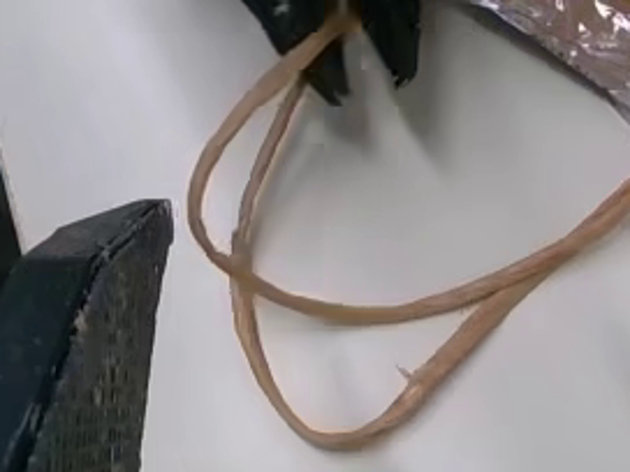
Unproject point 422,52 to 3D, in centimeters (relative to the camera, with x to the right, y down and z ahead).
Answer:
(2.6, -4.4, 21.5)

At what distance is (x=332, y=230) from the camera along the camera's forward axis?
205 millimetres

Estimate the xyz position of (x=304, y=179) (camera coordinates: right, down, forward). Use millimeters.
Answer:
(-2, -13, 210)

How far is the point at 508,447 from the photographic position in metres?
0.181

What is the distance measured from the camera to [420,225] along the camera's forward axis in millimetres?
201

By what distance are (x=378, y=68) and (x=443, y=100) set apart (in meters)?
0.018

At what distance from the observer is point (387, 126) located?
0.692 ft

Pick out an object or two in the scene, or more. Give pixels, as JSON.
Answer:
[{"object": "tan cord handle", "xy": [346, 315]}]

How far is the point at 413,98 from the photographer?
21.2 centimetres

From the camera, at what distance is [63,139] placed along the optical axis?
0.751ft

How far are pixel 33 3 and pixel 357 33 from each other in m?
0.095

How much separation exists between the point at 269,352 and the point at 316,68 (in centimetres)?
6.1

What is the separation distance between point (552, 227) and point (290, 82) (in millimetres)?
69

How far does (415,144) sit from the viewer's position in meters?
0.208

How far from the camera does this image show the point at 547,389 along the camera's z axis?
0.184 metres
